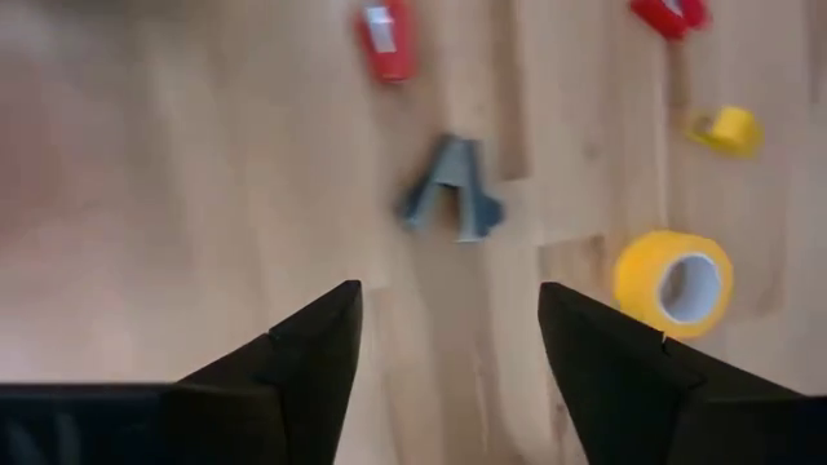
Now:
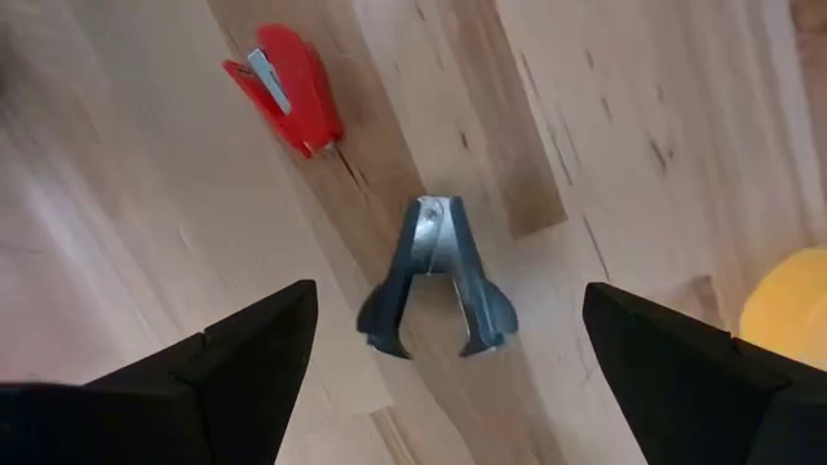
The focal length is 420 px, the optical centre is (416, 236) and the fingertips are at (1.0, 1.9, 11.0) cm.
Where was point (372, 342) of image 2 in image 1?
[398, 223]
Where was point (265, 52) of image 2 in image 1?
[390, 10]
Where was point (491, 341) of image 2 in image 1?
[473, 237]
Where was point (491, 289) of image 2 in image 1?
[483, 203]
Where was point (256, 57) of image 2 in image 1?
[379, 12]
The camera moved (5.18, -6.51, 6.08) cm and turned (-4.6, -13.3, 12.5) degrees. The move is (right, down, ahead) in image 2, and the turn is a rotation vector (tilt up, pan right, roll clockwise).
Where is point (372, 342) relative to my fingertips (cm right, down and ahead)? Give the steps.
In image 1: (398, 223)
Lens distortion: small
Corrected for the turn = (398, 223) rotated by (4.6, 13.3, -12.5) degrees = (490, 182)
Shift in y = 182 - 342 = -160 px
Pixels from centre = 182 - 236 = -54 px
Depth = (focal length × move down - pixels from centre × move ahead) / shift = (420 × (-6.51) - (-54) × 6.08) / (-160) = (-2734.2 - (-328.32)) / (-160) = -2405.88 / (-160) = 15.0 cm
Right of the camera = (x - centre x) × depth / focal length = (372 - 416) × 15.0 / 420 = -1.6 cm
Down from the camera = (y - centre y) × depth / focal length = (342 - 236) × 15.0 / 420 = 3.8 cm
From the fingertips = (right, down, depth) - fingertips = (-1.6, 3.8, 15.0) - (1.0, 1.9, 11.0) = (-2.6, 1.9, 4.0) cm
If I closed now, would that point be between the fingertips? no
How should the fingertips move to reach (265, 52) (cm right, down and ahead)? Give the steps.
In image 1: (390, 10)
Lens distortion: small
Corrected for the turn = (390, 10) rotated by (4.6, 13.3, -12.5) degrees = (434, -34)
Shift in x = 434 - 265 = 169 px
Pixels from centre = 434 - 416 = 18 px
Depth = (focal length × move right - pixels from centre × move ahead) / shift = (420 × 5.18 - 18 × 6.08) / 169 = (2175.6 - 109.44) / 169 = 2066.16 / 169 = 12.2 cm
Right of the camera = (x - centre x) × depth / focal length = (265 - 416) × 12.2 / 420 = -4.4 cm
Down from the camera = (y - centre y) × depth / focal length = (52 - 236) × 12.2 / 420 = -5.3 cm
From the fingertips = (right, down, depth) - fingertips = (-4.4, -5.3, 12.2) - (1.0, 1.9, 11.0) = (-5.4, -7.2, 1.2) cm
If I closed now, would that point be between the fingertips? no
